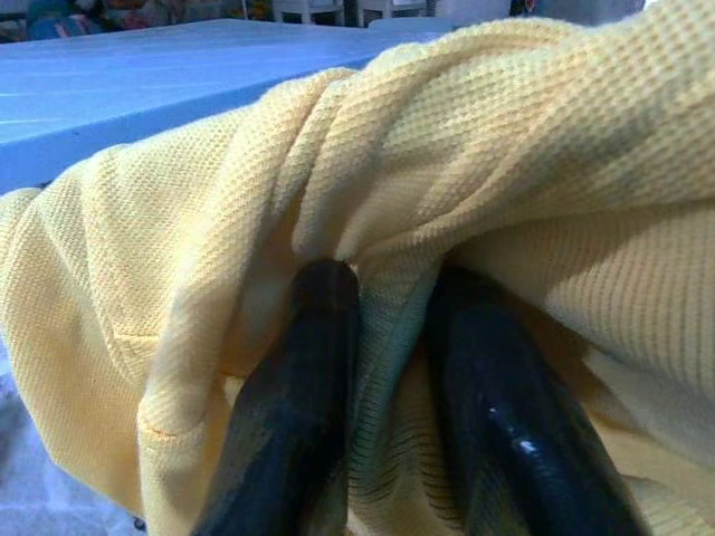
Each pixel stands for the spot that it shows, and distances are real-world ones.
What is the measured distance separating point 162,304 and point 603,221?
7.9 cm

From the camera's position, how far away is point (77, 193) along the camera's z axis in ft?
0.32

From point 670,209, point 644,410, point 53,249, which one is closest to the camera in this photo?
point 670,209

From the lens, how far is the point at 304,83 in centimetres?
6.9

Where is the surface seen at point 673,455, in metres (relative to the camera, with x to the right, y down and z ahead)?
(0.056, 0.033, 0.080)

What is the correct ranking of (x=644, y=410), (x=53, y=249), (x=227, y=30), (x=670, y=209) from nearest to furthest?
(x=670, y=209) → (x=644, y=410) → (x=53, y=249) → (x=227, y=30)

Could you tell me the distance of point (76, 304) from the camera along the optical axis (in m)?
0.10

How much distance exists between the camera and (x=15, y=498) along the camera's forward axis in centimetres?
83.8

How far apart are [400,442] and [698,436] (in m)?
0.05

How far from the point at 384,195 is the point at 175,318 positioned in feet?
0.13

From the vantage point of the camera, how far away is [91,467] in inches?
4.39

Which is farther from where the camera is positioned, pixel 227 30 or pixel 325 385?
pixel 227 30

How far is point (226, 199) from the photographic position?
2.78 inches

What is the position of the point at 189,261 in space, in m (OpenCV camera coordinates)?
(-0.029, -0.001, 0.076)

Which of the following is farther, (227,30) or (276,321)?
(227,30)

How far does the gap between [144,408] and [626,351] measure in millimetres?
82

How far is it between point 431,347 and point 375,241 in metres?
0.02

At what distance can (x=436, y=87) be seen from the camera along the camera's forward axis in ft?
0.20

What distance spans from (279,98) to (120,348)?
6.1 centimetres

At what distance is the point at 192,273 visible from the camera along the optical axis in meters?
0.07

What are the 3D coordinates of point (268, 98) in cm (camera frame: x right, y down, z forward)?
(-1.5, -2.7, 7.1)

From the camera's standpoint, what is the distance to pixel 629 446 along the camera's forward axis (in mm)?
83
